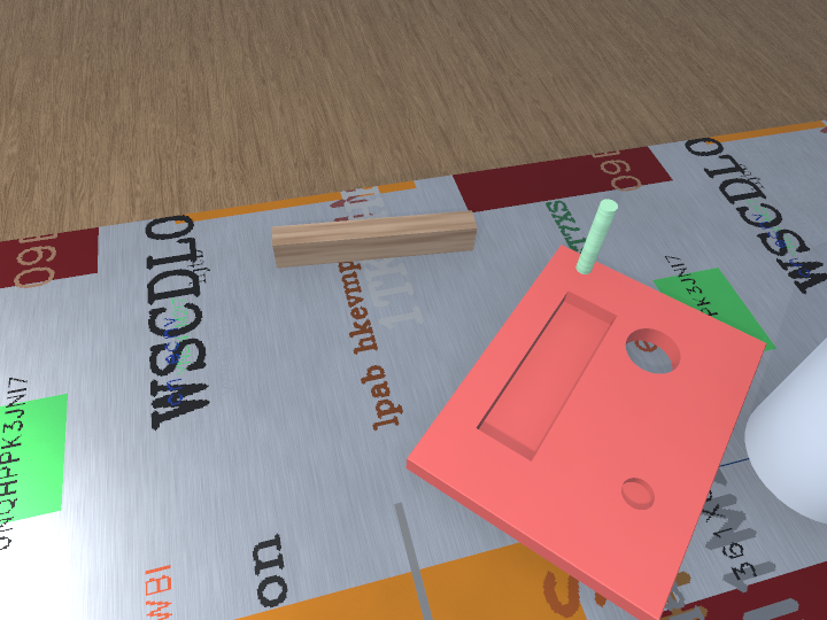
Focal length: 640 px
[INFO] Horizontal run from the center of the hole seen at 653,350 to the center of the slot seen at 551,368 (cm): 5.8
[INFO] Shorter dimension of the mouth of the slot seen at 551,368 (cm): 3.0
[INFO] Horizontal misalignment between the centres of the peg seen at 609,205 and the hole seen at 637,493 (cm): 13.6
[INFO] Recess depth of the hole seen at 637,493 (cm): 0.5
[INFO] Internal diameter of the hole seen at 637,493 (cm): 1.5
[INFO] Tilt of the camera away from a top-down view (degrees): 37
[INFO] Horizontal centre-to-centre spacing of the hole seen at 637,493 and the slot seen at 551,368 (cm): 7.4
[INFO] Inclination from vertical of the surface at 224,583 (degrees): 90
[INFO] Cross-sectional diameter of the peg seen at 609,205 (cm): 0.9
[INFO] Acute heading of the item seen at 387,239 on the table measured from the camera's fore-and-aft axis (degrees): 77
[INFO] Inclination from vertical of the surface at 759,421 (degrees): 0
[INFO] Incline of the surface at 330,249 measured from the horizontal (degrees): 90
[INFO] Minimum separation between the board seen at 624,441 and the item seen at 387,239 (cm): 4.5
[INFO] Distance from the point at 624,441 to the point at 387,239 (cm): 17.1
